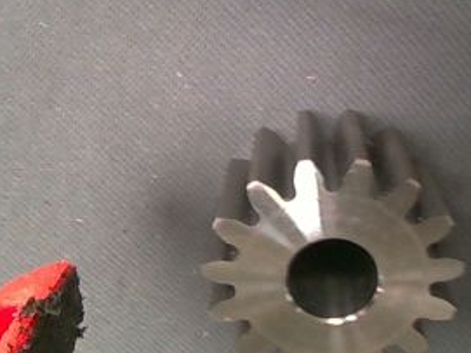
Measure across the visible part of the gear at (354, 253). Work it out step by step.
True size: about 4.1 cm
Endpoints: (215, 217), (452, 279)
Size in pixels = sqrt((452 - 215)^2 + (279 - 217)^2) = 245 px
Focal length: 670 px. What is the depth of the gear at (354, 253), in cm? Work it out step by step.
Depth = focal length * true size / size in pixels = 670 * 4.1 / 245 = 11.2 cm
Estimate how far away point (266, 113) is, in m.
0.127
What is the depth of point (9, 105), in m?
0.126
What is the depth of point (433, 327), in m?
0.141
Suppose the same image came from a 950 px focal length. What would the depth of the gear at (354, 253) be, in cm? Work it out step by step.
Depth = focal length * true size / size in pixels = 950 * 4.1 / 245 = 15.9 cm
